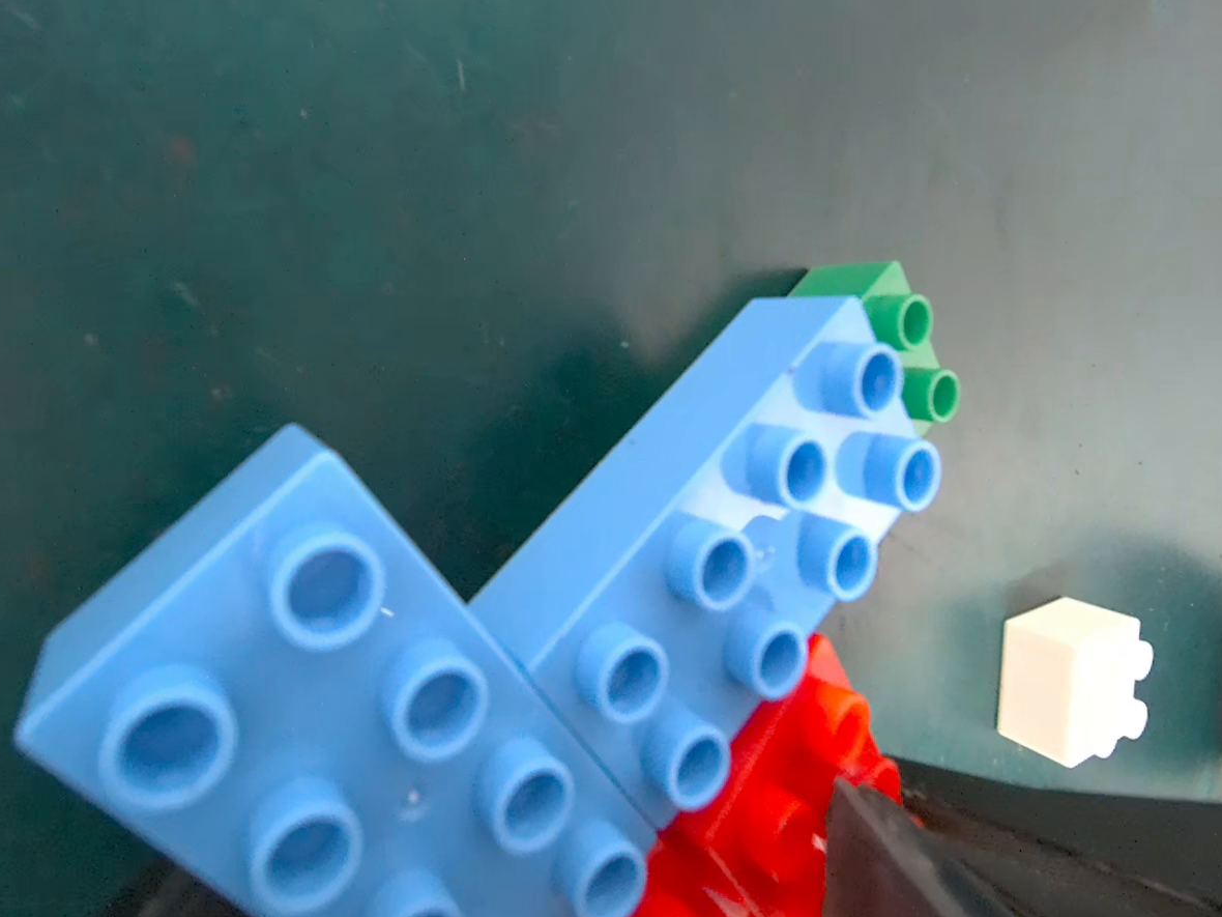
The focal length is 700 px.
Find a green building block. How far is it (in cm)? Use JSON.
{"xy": [891, 317], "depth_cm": 11.9}
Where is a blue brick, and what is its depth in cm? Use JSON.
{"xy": [277, 697], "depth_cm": 6.6}
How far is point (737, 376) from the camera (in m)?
0.106
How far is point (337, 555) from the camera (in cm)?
6.6
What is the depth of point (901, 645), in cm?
16.7
